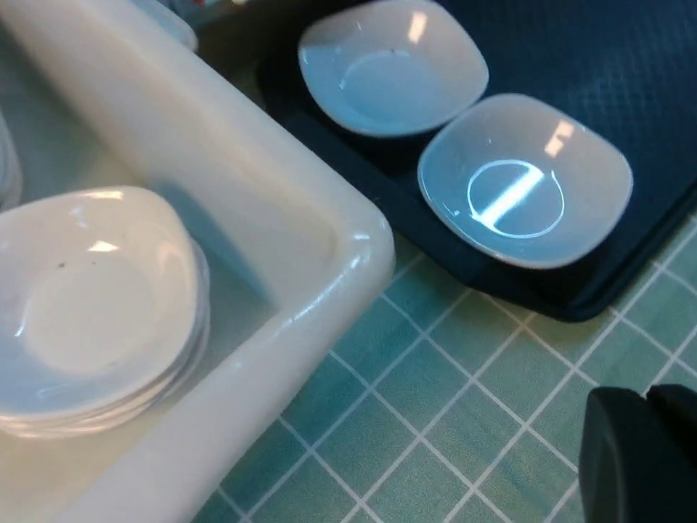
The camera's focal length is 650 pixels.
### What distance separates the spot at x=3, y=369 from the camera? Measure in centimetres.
34.7 cm

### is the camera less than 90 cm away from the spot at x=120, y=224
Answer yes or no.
Yes

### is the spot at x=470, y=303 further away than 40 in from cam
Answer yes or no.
No

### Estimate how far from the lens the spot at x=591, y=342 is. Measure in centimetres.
40.2 cm

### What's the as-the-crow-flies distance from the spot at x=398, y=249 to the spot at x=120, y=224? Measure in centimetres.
17.1 cm

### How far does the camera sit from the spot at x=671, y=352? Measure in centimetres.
39.7 cm

